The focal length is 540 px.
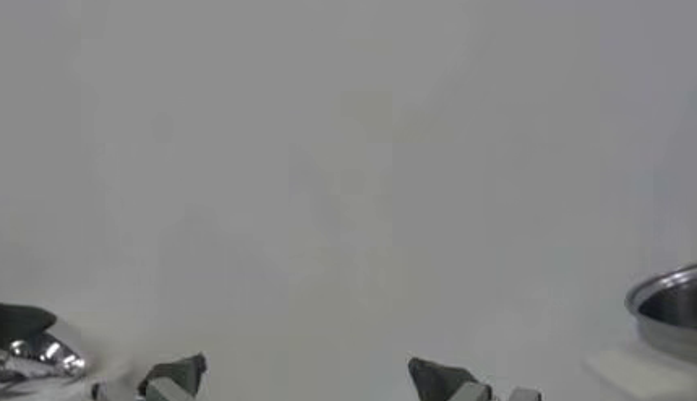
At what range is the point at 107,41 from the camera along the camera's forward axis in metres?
0.744

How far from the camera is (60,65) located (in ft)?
2.451

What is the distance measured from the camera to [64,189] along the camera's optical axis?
0.736 metres

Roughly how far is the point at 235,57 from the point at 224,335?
378 millimetres

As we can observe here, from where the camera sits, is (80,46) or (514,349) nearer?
(514,349)

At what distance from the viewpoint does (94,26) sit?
2.451 feet

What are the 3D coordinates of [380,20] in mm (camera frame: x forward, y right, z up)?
(721, 38, 231)

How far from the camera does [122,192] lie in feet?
2.393

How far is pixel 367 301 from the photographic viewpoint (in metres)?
0.701

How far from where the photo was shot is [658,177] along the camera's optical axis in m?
0.686

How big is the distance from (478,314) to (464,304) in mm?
22

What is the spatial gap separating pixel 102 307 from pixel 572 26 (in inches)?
28.44

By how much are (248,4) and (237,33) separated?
4.2 cm

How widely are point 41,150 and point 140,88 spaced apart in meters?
0.176

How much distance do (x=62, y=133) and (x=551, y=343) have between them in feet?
2.373

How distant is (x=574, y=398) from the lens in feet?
2.231

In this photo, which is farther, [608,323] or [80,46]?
[80,46]

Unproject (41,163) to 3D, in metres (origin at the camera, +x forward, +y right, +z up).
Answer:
(0.741, -0.450, 0.056)

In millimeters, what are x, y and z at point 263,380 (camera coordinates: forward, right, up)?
(705, -117, -245)

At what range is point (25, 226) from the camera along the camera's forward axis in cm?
73.8
